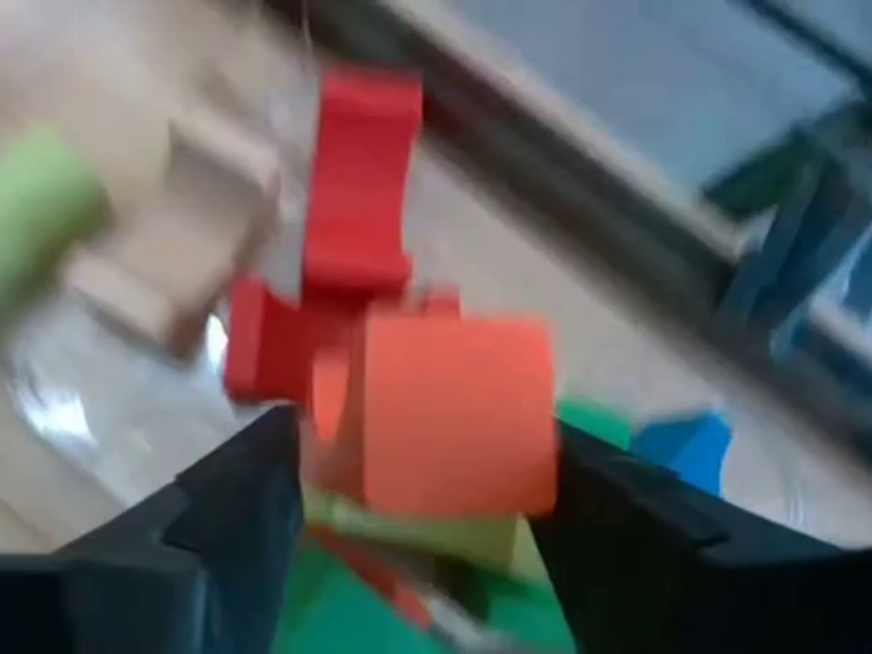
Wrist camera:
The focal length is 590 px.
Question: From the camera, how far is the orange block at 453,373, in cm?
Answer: Approximately 7.9 cm.

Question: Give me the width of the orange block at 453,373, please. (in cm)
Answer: It measures about 2.6 cm.

